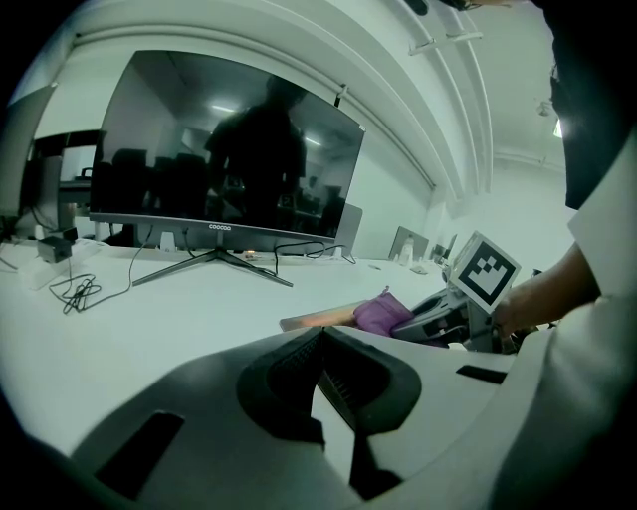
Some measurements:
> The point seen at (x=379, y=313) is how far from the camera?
Estimated at 230 millimetres.
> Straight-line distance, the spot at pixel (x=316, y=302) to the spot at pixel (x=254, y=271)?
About 167 millimetres apart.
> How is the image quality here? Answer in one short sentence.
The view is strongly curved by a fisheye lens, with dark corners.
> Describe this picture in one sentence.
A wide-angle view from above a gripper shows a white desk with a dark monitor, loose cables, a purple item and another device with a black-and-white square marker held by a person.
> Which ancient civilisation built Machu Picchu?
The Inca
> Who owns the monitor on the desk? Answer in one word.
Unknown
